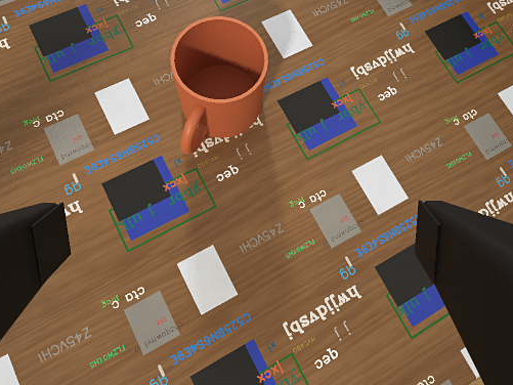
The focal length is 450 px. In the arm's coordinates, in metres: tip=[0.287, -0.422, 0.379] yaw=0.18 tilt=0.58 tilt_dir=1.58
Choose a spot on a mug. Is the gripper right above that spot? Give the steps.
Mug: pixel (218, 73)
Going straight down, the gripper lands at: (233, 276)
Gap right in the image ≈ -0.021 m
Gap up in the image ≈ 0.203 m
Image right, in the arm's axes = (cos(yaw), sin(yaw)) = (cos(0.18), sin(0.18)) = (0.984, 0.179)
Image up, in the arm's axes = (-sin(yaw), cos(yaw)) = (-0.179, 0.984)
Move = gap right × image right + gap up × image up = -0.021 × (0.984, 0.179) + 0.203 × (-0.179, 0.984) = (-0.057, 0.196) m
Goal = tip + move = (0.287, -0.422) + (-0.057, 0.196) = (0.230, -0.226) m
Distance to move = √((-0.057)² + 0.196²) = 0.204 m
Lined up (within 0.02 m)? 0.204 ≥ 0.02, so no
